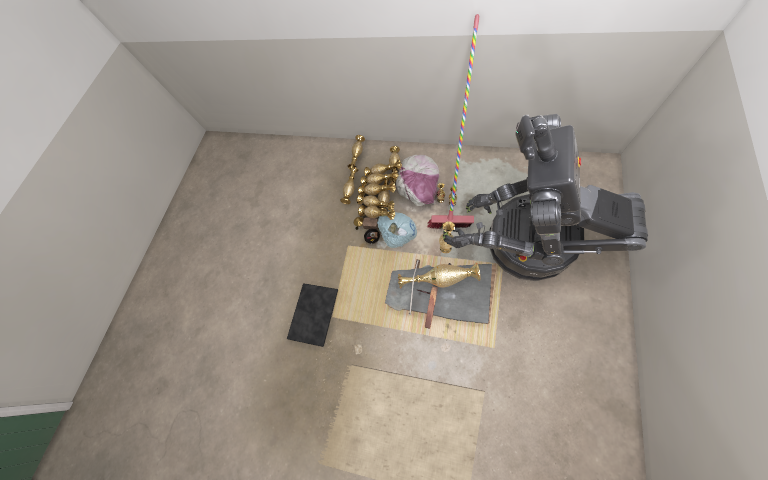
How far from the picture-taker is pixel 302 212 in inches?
99.01

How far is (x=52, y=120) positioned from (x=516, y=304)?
308.6 centimetres

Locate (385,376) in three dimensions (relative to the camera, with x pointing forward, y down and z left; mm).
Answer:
(1950, 846, -9)

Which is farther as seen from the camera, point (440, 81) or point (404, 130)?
point (404, 130)

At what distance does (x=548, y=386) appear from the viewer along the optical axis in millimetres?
1794

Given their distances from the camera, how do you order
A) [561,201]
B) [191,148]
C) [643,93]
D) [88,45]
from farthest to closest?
1. [191,148]
2. [88,45]
3. [643,93]
4. [561,201]

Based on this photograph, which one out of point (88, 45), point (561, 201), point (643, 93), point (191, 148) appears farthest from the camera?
point (191, 148)

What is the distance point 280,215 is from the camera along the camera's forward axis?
8.327 ft

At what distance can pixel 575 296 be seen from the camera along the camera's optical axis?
195.2cm

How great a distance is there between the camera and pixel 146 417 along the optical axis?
209.3 cm

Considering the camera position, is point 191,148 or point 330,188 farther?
point 191,148

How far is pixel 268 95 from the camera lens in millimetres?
2435

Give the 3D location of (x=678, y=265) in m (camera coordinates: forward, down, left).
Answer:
(1.543, 0.125, -1.443)

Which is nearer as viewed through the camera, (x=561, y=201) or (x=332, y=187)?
(x=561, y=201)

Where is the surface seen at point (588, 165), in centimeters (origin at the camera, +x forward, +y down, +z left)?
(227.3, -53.8, -147.6)

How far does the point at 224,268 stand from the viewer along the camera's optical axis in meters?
2.433

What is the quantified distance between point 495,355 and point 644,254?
1043mm

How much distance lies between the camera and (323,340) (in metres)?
2.077

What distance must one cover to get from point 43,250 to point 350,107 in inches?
86.33

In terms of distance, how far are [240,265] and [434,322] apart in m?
1.519

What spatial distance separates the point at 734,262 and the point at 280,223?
255.2 centimetres

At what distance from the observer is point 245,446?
6.328 ft

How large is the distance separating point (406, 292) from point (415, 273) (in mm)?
142
